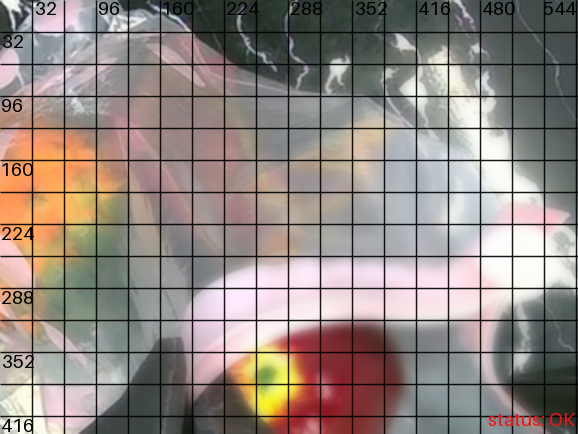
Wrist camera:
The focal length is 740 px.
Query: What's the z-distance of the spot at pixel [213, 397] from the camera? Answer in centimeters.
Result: 11
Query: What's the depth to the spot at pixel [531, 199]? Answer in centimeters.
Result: 47
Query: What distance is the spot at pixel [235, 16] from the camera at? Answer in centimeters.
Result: 42
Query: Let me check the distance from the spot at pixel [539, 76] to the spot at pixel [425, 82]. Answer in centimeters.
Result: 7
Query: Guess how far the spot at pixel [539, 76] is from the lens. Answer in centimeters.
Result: 46
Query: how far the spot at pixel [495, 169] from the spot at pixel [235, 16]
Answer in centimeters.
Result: 18
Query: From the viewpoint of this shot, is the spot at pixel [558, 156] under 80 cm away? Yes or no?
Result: Yes.
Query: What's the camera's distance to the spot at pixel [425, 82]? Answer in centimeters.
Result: 45
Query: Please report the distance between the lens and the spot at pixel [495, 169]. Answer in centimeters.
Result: 46
